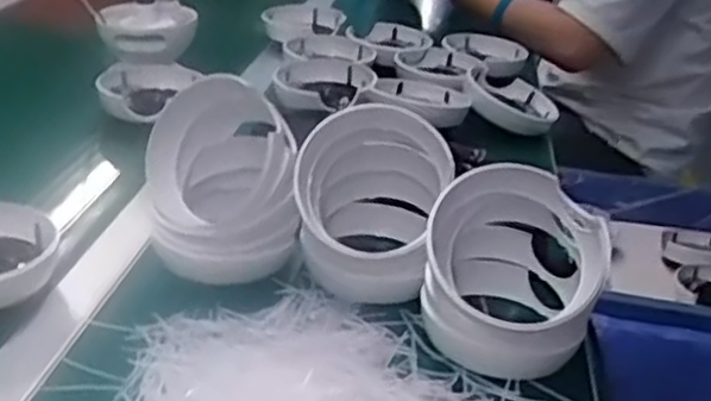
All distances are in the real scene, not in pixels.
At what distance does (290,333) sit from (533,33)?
0.789 m

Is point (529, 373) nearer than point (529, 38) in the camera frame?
Yes

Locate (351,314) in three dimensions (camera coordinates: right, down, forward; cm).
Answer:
(-0.3, 8.3, 60.5)

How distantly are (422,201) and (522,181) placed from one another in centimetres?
12.8

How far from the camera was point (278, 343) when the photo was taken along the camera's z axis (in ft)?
1.855

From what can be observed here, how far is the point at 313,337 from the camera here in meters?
0.575

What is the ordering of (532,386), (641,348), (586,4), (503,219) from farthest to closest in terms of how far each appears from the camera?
(586,4) > (641,348) > (503,219) > (532,386)

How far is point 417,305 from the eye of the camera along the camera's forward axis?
2.019 feet

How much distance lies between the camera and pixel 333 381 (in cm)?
52.8

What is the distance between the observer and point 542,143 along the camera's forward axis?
955 mm

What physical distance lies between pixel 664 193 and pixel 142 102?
0.775 metres

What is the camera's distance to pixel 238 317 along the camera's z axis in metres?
0.590

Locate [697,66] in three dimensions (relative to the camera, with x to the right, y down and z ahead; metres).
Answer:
(0.506, -0.199, 1.220)

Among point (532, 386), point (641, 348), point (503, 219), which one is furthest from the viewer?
point (641, 348)

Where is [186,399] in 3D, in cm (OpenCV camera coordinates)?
(-10.3, 12.1, 50.6)

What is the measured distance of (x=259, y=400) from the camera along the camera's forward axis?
0.502 meters

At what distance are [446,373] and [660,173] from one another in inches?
33.77

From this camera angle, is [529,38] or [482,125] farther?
[529,38]

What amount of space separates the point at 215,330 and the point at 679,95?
90.5cm

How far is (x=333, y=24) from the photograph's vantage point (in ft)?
3.903

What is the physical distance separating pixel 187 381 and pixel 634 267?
0.856 meters

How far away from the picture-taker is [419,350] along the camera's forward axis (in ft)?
1.890
